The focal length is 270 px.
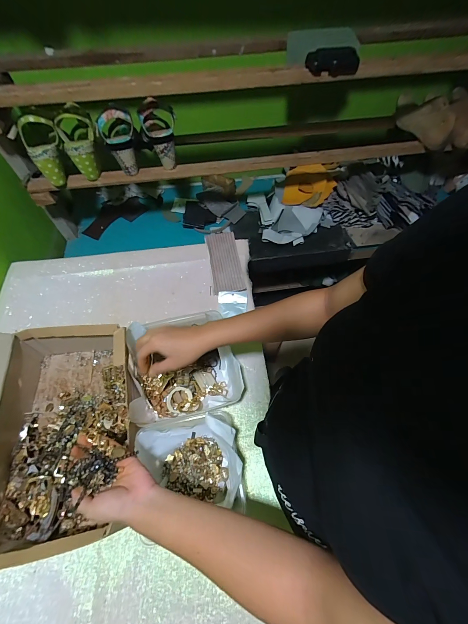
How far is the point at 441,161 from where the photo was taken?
3.539ft

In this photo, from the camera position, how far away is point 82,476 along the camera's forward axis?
1.160 ft

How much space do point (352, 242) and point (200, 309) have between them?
602 millimetres

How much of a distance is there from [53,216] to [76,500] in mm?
840

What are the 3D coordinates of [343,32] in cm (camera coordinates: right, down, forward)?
(29.7, -76.1, 73.5)

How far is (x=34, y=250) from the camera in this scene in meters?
0.785

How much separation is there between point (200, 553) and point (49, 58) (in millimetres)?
1008

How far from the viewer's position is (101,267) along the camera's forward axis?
70.0 cm

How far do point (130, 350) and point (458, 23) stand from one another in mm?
1192

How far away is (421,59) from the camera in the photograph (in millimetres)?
638

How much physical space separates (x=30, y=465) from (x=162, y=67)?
2.997 feet

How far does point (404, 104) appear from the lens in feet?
2.969

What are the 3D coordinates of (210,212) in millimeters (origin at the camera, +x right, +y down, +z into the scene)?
(-85, -362, 981)

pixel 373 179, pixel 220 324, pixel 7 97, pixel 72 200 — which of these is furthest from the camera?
pixel 72 200

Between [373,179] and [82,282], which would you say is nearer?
[82,282]

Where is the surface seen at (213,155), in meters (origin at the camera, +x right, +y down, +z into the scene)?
(-0.075, -0.562, 0.970)

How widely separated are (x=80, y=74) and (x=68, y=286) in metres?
0.527

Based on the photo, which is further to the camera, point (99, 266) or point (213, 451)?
point (99, 266)

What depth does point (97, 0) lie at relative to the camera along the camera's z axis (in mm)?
749

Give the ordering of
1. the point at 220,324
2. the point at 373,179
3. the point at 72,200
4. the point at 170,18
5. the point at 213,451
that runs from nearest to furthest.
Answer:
1. the point at 220,324
2. the point at 213,451
3. the point at 170,18
4. the point at 373,179
5. the point at 72,200

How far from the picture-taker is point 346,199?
3.166ft

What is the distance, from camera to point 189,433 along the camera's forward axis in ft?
1.644

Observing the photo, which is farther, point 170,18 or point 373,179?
point 373,179
